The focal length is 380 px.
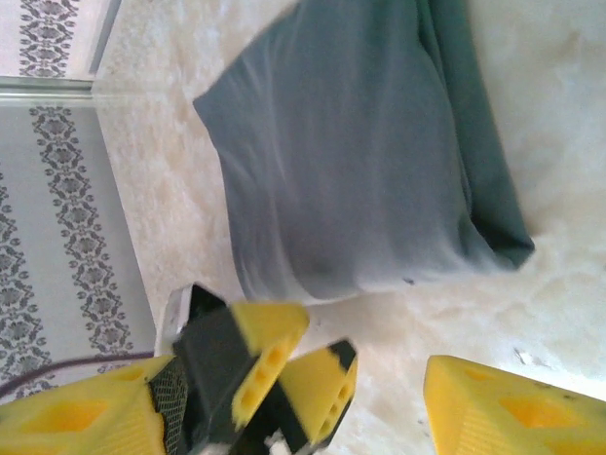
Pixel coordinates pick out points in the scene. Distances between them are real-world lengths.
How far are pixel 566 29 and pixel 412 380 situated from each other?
221mm

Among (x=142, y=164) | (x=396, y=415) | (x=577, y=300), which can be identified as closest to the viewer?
(x=577, y=300)

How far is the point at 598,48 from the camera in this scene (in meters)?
0.156

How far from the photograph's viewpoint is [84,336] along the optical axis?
69.0 cm

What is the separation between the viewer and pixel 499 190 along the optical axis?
0.622 feet

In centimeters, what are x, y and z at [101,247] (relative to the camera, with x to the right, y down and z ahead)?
(-39.0, 4.0, 73.8)

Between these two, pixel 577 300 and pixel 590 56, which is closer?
pixel 590 56

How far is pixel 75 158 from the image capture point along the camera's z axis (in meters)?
0.744

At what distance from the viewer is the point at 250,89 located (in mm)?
301

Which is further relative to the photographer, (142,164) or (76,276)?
(76,276)

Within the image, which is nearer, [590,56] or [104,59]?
[590,56]

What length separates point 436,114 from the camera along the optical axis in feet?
0.569

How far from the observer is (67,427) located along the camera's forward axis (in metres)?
0.071

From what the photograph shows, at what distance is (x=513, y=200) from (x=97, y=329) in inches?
29.02

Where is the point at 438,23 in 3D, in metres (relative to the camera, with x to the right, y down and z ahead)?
(0.071, -0.106, 0.198)

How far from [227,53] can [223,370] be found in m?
0.293

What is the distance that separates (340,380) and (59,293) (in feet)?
2.097

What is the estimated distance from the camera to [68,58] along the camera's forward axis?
0.674 metres

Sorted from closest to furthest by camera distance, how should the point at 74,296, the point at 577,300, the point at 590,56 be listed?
the point at 590,56
the point at 577,300
the point at 74,296

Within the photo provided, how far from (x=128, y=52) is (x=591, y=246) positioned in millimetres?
601

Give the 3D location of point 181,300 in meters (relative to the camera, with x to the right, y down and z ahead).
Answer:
(-0.087, 0.052, 0.274)

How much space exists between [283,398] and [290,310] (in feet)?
0.267

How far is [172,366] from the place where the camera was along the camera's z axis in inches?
3.37
